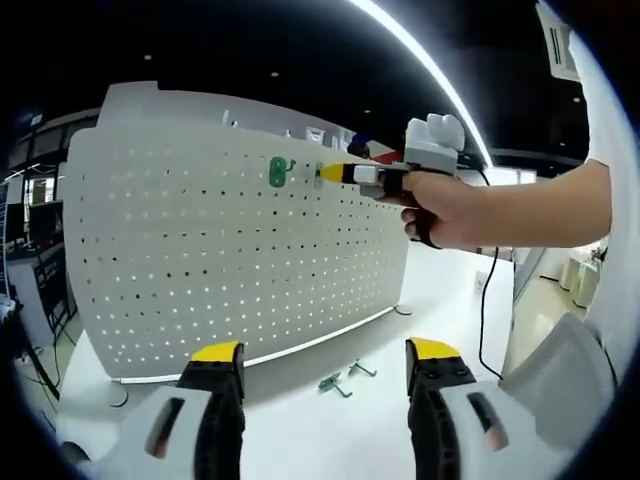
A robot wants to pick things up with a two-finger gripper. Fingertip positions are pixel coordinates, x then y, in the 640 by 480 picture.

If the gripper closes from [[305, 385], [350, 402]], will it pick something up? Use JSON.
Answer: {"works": false, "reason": "slips"}

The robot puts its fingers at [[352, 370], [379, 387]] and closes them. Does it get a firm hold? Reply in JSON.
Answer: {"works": false, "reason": "misses"}

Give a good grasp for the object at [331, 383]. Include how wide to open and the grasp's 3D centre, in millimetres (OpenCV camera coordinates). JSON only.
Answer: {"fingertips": [[311, 378], [355, 394]], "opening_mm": 76, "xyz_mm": [14, 222, 278]}

